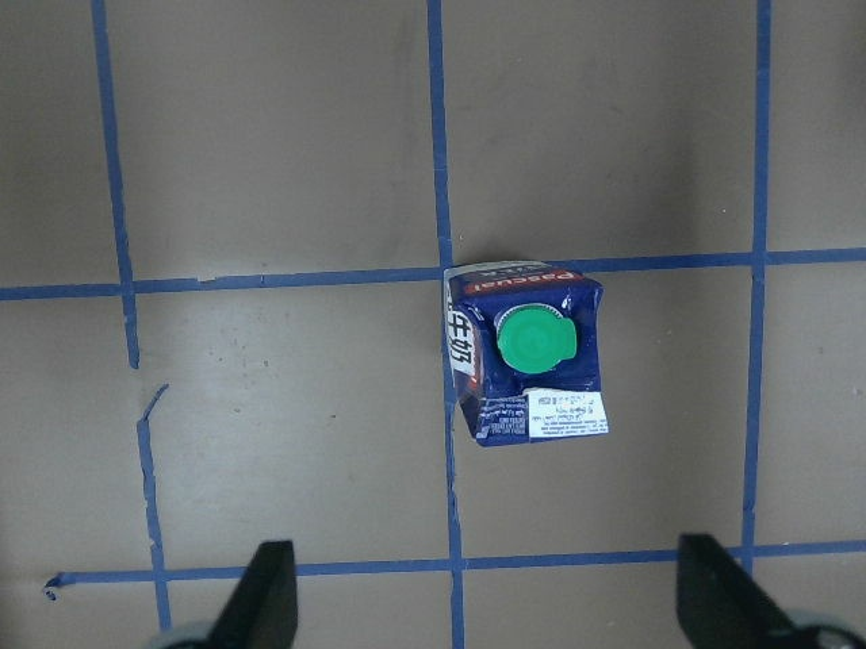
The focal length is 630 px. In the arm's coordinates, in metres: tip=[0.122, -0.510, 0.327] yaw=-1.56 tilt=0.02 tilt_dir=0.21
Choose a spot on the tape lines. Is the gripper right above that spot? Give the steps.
Tape lines: pixel (436, 135)
Spot straight below the gripper: (461, 405)
Gap right in the image ≈ -0.011 m
Gap up in the image ≈ 0.170 m
Image right, in the arm's axes = (cos(yaw), sin(yaw)) = (cos(-1.56), sin(-1.56)) = (0.011, -1.000)
Image up, in the arm's axes = (-sin(yaw), cos(yaw)) = (1.000, 0.011)
Move = gap right · image right + gap up · image up = -0.011 · (0.011, -1.000) + 0.170 · (1.000, 0.011) = (0.170, 0.013) m
Goal = tip + move = (0.122, -0.510) + (0.170, 0.013) = (0.292, -0.497) m
Length of the move = √(0.170² + 0.013²) = 0.170 m
Lined up (within 0.02 m)? 0.170 ≥ 0.02, so no
